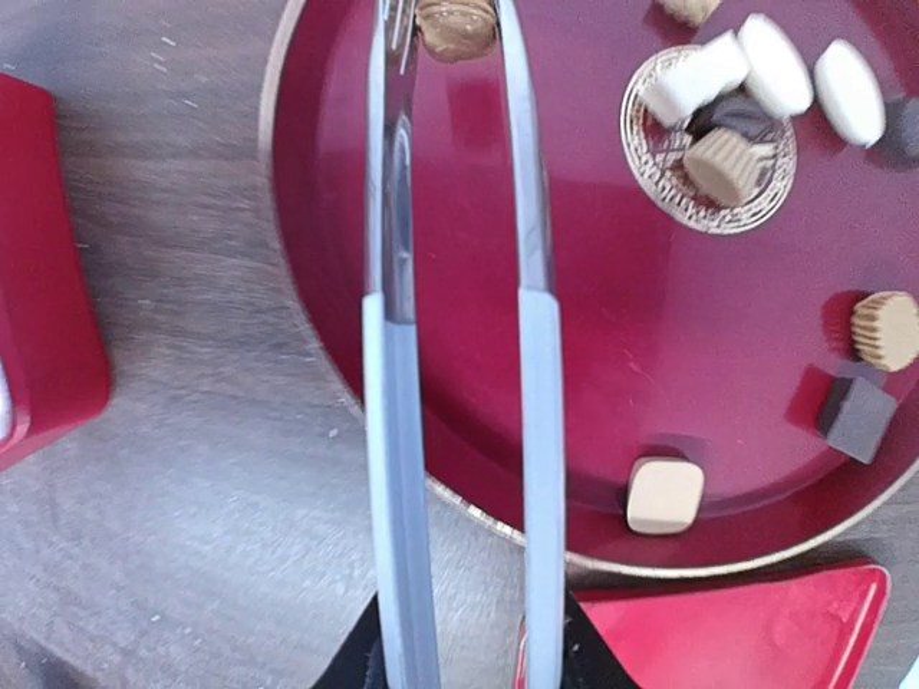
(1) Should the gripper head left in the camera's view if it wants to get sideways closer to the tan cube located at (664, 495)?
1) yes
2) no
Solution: 2) no
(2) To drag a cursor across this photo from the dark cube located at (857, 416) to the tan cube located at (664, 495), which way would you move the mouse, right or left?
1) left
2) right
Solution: 1) left
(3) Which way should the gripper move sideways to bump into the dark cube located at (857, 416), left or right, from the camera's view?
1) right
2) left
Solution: 1) right
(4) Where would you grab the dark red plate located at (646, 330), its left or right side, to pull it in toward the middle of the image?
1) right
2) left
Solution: 2) left
